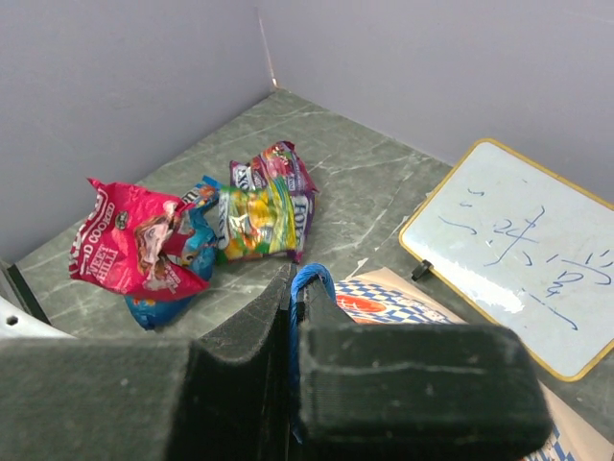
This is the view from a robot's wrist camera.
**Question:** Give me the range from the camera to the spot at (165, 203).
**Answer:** 535 millimetres

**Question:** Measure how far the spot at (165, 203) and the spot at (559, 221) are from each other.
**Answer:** 540 millimetres

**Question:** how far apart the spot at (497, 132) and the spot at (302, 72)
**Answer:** 472 millimetres

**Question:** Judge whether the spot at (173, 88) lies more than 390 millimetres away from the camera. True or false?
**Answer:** true

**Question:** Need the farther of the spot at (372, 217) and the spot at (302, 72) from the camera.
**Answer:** the spot at (302, 72)

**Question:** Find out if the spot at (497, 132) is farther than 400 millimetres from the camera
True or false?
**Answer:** true

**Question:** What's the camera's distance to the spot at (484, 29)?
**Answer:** 542 millimetres

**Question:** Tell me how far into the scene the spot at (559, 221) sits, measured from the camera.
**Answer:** 497 millimetres

